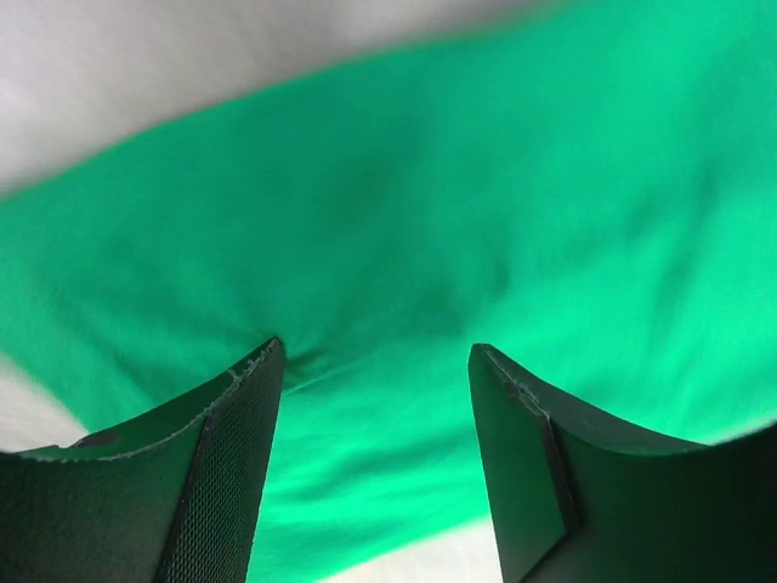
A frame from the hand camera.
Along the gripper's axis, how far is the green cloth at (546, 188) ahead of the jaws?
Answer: 3.6 cm.
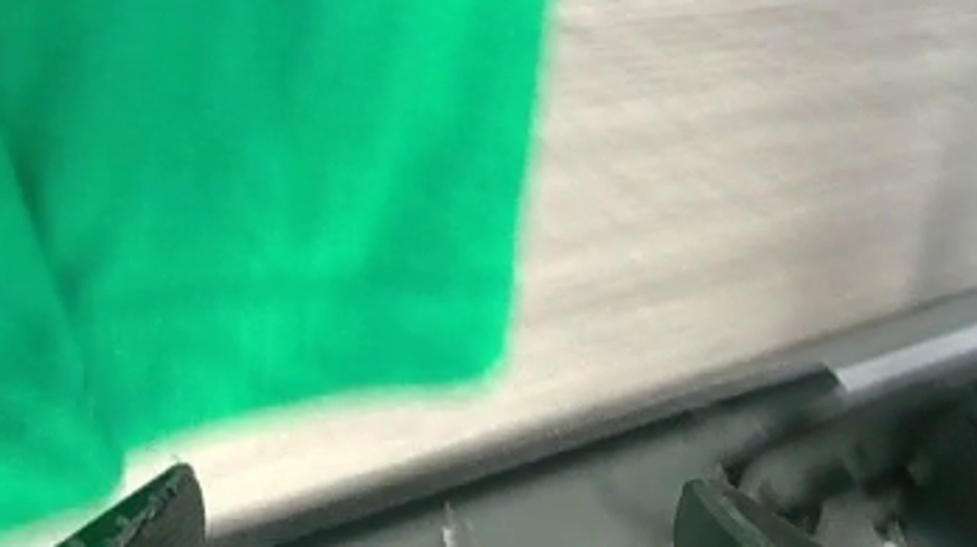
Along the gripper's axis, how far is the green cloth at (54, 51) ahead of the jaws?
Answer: 6.4 cm.
